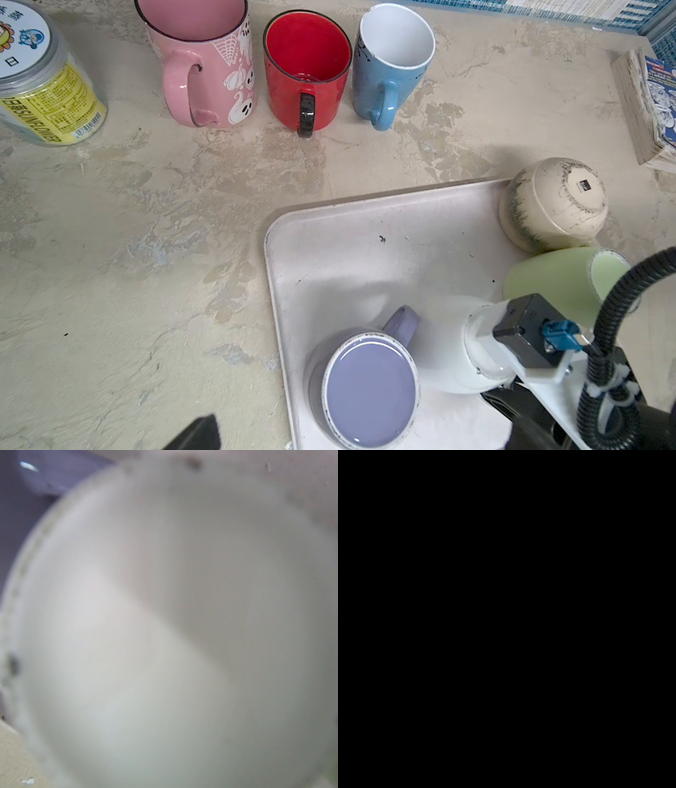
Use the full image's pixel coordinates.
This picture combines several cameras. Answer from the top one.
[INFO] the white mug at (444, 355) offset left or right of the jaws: Right: 6.5 cm.
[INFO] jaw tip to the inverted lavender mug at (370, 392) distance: 14.9 cm.
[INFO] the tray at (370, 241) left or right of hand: Right.
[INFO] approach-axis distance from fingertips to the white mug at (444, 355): 11.4 cm.
